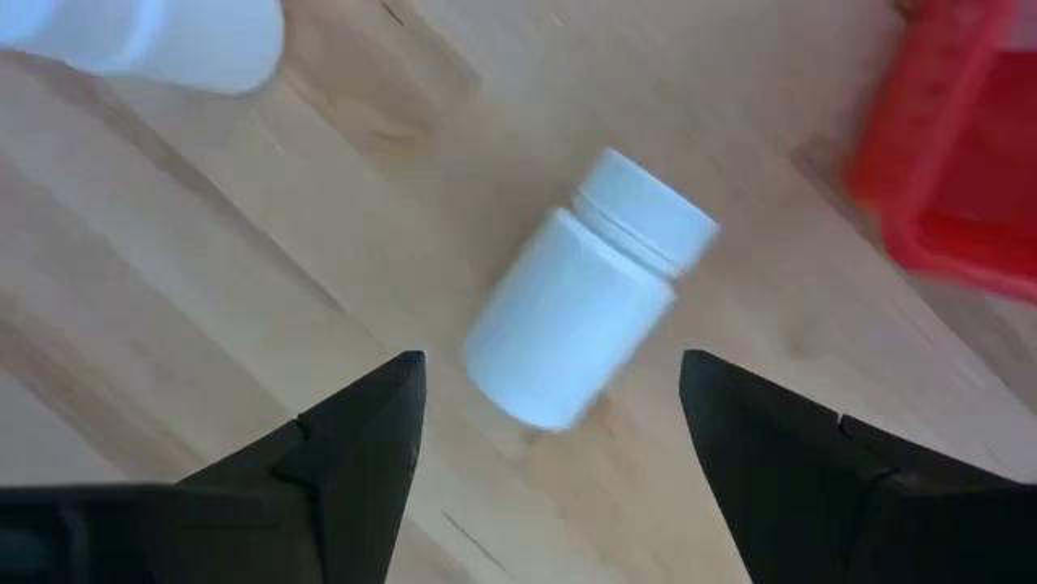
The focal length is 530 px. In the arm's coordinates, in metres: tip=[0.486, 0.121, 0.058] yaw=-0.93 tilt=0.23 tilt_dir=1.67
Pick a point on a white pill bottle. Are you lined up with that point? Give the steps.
White pill bottle: pixel (585, 300)
Where the gripper would land: (576, 341)
Offset right in the image ≈ 0.002 m
Offset up in the image ≈ 0.010 m
Image right, in the arm's axes = (cos(yaw), sin(yaw)) = (cos(-0.93), sin(-0.93)) = (0.598, -0.802)
Image up, in the arm's axes = (-sin(yaw), cos(yaw)) = (0.802, 0.598)
Move = offset right * image right + offset up * image up = 0.002 * (0.598, -0.802) + 0.010 * (0.802, 0.598) = (0.009, 0.004) m
Goal = tip + move = (0.486, 0.121) + (0.009, 0.004) = (0.495, 0.125) m
Length of the move = sqrt(0.009^2 + 0.004^2) = 0.010 m
Lined up (within 0.02 m)? 0.010 < 0.02, so yes
